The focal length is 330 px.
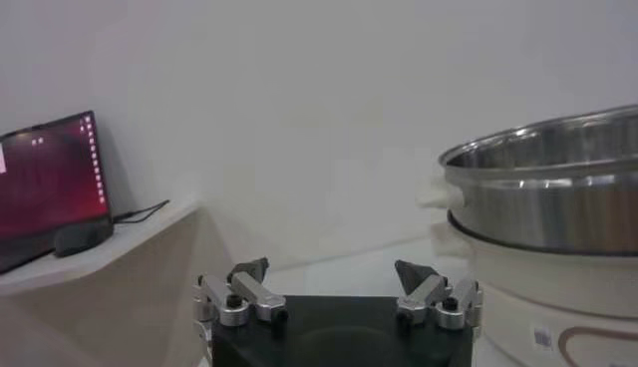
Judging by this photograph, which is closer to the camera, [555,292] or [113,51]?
[555,292]

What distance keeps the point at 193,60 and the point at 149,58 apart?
0.333 feet

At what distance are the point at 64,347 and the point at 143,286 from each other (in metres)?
0.296

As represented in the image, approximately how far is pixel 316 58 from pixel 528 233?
527 millimetres

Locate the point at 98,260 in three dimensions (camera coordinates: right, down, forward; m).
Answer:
(-0.302, 0.103, 0.441)

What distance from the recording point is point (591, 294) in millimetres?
266

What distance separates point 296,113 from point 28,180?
619mm

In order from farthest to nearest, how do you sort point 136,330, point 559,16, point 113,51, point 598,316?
point 136,330
point 113,51
point 559,16
point 598,316

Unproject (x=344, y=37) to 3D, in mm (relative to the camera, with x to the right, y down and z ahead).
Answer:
(48, -297, 658)

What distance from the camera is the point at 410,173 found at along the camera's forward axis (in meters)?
0.693

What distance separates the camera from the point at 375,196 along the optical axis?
70.9 centimetres

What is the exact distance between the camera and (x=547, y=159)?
1.488 ft

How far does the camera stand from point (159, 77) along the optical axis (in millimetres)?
709

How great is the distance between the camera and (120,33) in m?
0.701

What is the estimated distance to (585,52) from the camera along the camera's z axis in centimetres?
60.9

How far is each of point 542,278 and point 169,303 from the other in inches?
31.08

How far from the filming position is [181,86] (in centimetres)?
70.7

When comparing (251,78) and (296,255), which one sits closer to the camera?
(251,78)

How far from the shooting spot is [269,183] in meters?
0.726

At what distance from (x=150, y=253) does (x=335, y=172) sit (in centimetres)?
48.4

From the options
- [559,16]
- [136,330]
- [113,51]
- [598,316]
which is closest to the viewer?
[598,316]

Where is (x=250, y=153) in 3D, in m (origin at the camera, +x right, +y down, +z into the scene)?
(-0.153, -0.070, 0.718)

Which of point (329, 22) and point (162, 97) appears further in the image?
point (162, 97)
